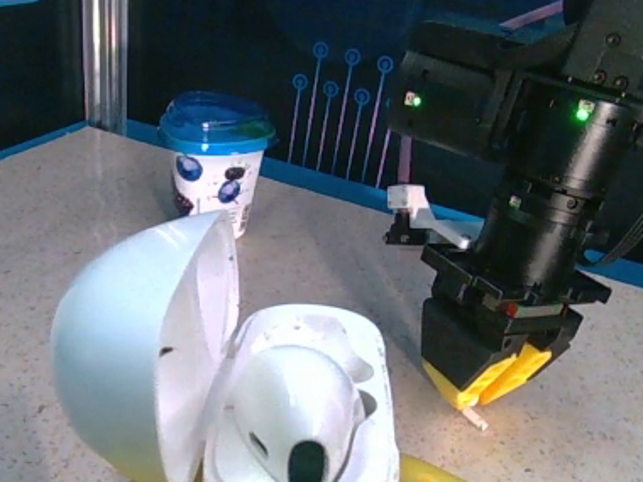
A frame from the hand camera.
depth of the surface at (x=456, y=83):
14 inches
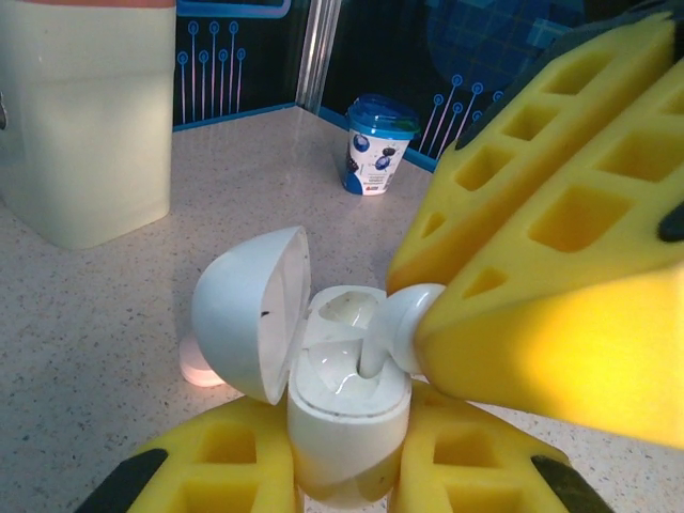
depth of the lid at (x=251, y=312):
2 inches
